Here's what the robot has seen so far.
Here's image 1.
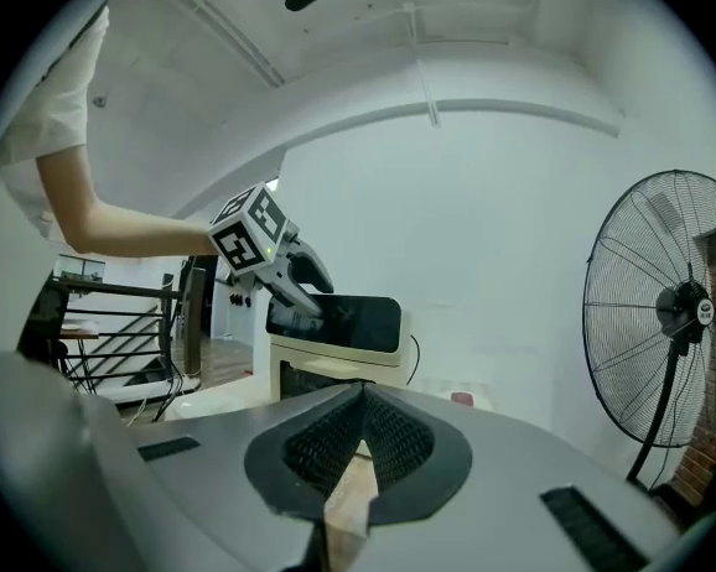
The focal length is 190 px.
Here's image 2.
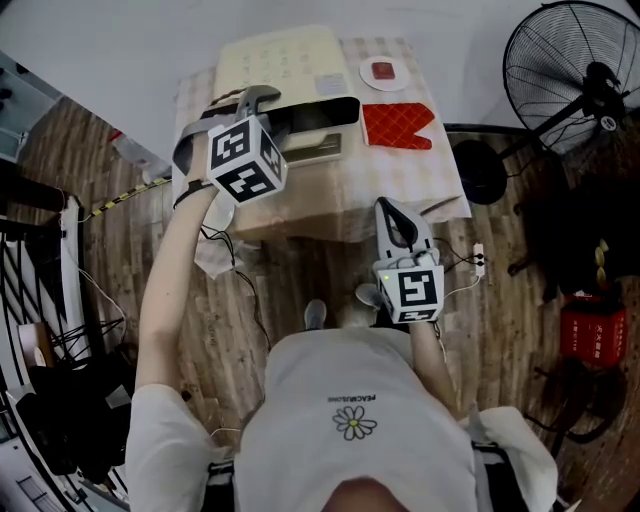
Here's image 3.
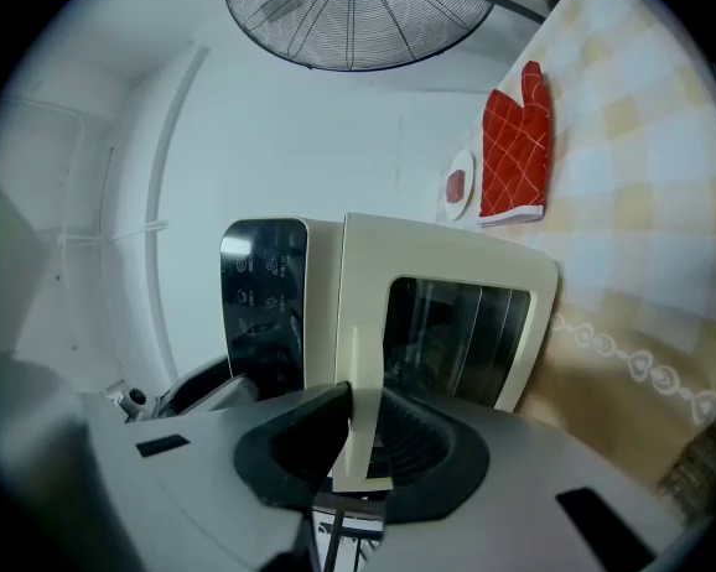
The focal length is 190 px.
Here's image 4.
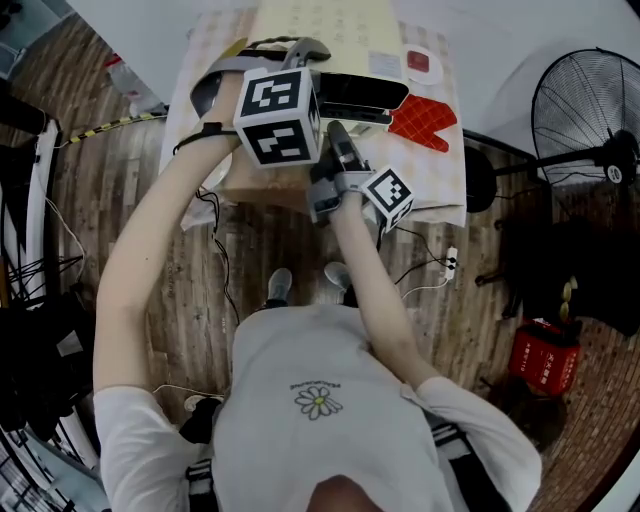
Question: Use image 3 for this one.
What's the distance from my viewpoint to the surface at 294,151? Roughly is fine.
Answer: It's roughly 58 cm from the lens.

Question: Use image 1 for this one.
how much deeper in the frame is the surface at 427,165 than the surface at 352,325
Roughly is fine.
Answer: Looks like 49 cm.

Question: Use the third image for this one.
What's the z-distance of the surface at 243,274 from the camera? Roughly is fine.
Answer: Depth: 12 cm.

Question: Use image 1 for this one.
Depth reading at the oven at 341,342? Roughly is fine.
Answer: Around 27 cm.

